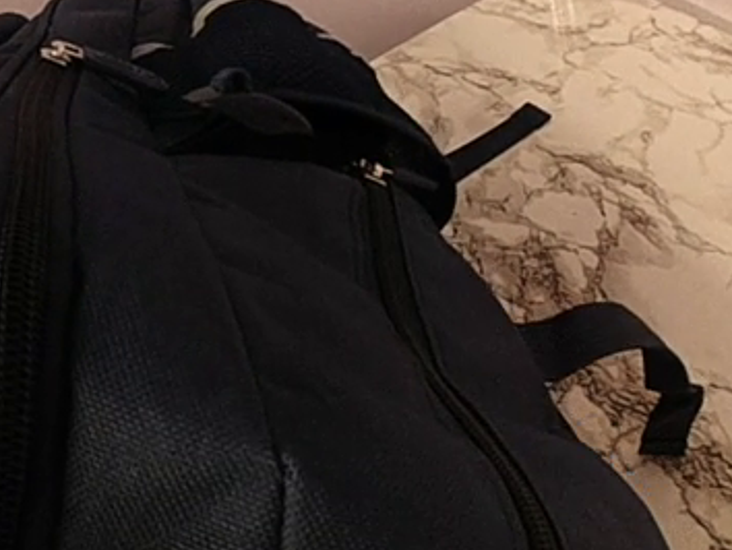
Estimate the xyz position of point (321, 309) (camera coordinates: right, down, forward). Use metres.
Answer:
(-0.008, 0.006, 0.136)

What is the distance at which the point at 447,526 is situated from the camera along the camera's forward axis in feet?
0.332

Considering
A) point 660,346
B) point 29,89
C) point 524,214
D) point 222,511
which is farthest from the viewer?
point 524,214

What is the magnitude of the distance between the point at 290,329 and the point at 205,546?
44 millimetres

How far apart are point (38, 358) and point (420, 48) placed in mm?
581

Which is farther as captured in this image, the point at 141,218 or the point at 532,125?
the point at 532,125

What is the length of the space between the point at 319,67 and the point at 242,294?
5.84 inches

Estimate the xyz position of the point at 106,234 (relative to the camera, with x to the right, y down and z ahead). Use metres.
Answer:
(-0.042, -0.007, 0.112)

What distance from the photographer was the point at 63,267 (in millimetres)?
102

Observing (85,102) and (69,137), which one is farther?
(85,102)

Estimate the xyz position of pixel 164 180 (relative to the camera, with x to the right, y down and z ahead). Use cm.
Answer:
(-3.9, -1.9, 13.5)

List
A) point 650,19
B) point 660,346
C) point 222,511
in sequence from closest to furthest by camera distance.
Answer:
point 222,511, point 660,346, point 650,19

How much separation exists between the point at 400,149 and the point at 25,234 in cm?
16.1

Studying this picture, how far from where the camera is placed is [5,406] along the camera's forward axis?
0.085 m

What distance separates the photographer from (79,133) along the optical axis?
0.137 meters

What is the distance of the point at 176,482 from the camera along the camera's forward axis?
3.49 inches

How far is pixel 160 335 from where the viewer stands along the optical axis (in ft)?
0.329

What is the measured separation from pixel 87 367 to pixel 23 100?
0.073 m

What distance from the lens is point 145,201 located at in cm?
12.4

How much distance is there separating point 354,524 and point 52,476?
0.041 meters

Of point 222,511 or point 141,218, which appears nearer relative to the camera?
point 222,511

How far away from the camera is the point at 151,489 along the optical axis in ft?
0.289

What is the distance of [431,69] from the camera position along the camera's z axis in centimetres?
59.5
